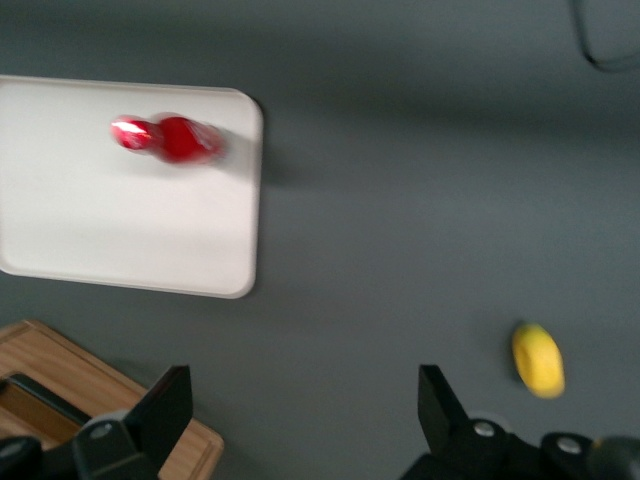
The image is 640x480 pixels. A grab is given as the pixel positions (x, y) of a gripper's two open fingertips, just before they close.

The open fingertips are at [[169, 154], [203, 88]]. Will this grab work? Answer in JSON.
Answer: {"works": false, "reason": "slips"}

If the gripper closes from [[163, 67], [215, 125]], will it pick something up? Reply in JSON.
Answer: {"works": false, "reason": "misses"}

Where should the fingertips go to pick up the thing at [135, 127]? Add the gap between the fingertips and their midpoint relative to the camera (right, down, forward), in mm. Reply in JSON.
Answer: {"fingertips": [[146, 96], [165, 175]], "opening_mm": 75, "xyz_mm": [-161, -99, 366]}

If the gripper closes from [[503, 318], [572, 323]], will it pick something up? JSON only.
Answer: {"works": false, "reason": "misses"}

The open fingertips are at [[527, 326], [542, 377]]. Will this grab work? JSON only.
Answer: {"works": false, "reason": "finger_hits_object"}

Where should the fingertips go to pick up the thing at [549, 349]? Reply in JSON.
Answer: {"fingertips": [[505, 361], [566, 349]]}

